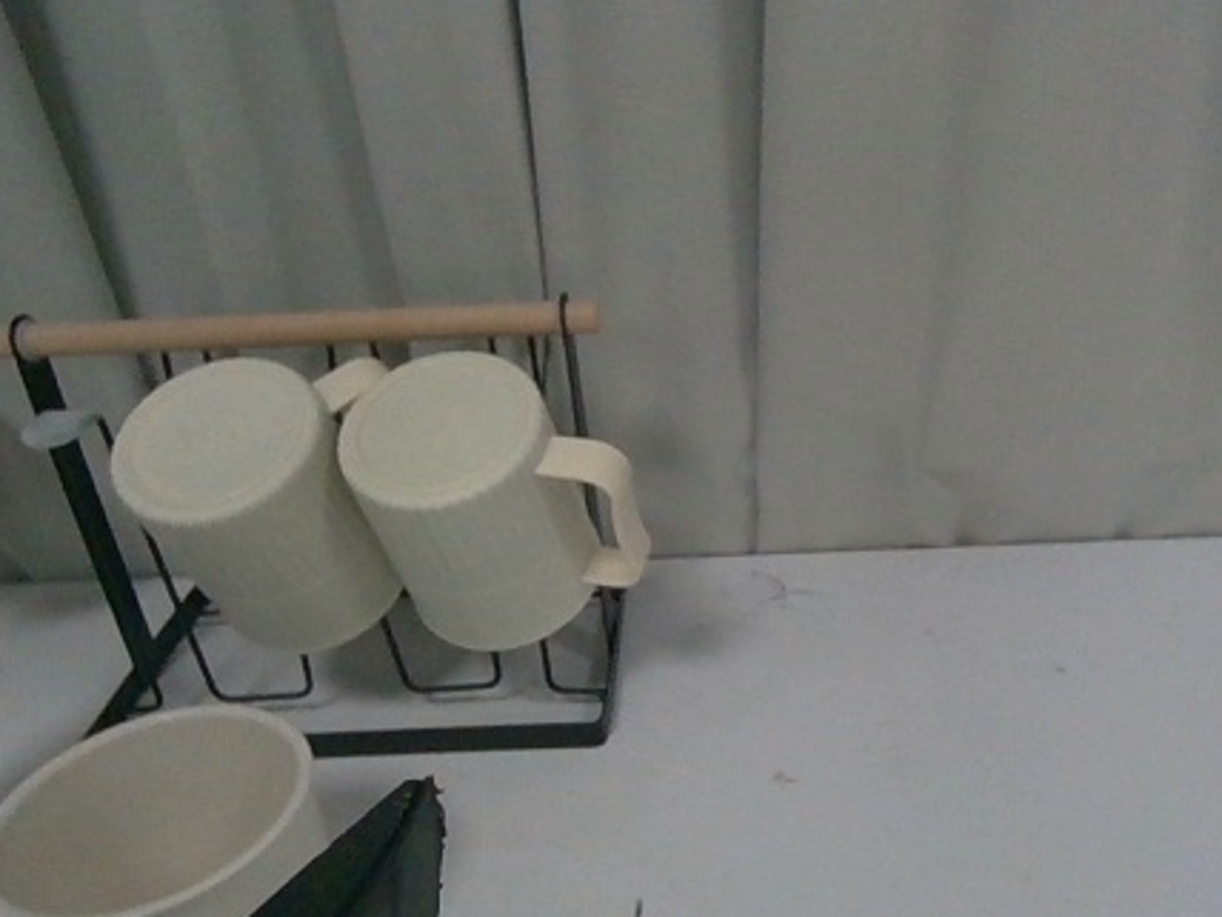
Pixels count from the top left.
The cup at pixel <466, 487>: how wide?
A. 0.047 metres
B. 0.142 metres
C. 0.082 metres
C
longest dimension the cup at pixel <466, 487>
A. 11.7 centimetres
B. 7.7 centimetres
A
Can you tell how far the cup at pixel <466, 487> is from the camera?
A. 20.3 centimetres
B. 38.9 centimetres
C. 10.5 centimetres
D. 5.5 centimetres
B
